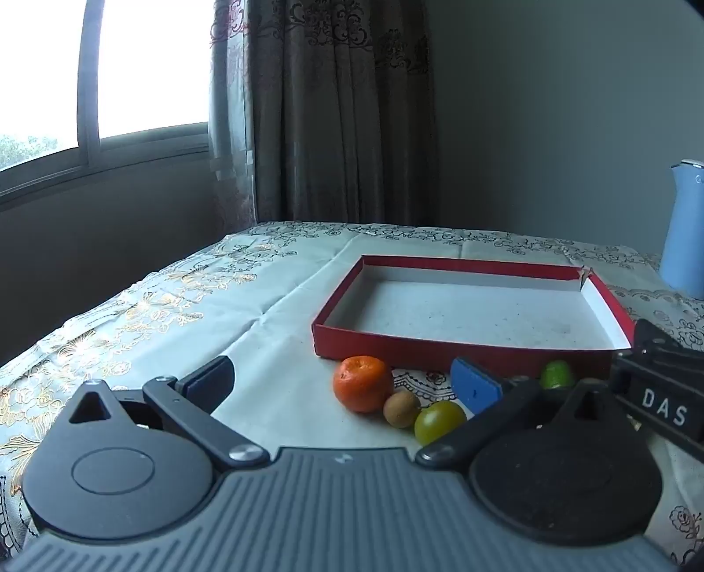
Question: For this image, is the camera closer to the spot at pixel [493, 354] or not, when compared with the spot at pixel [438, 328]?
Answer: Yes

Question: Tell me if the spot at pixel [394, 284] is beyond 30 cm from the camera.
Answer: Yes

Question: Camera-to-spot at pixel [160, 139] range (cm)? Number only.
Answer: 75.1

Question: Please report the distance between the lens and the spot at pixel [240, 226]. Report lengths in cm. Number only.
Answer: 84.2

Question: What is the distance between the spot at pixel [240, 226] and the spot at pixel [421, 239], measured point to point (cm)? Number only.
Answer: 48.8

Question: What's the range from the camera to the spot at pixel [421, 239] (cm)? Number only.
Answer: 60.4

Question: Give me the range from the camera to the spot at pixel [78, 300]. Report lengths in cm. Number only.
Answer: 68.2

Question: how far away is the spot at pixel [78, 300] from the spot at pixel [394, 284]
Report lengths in cm. Number only.
Answer: 83.5

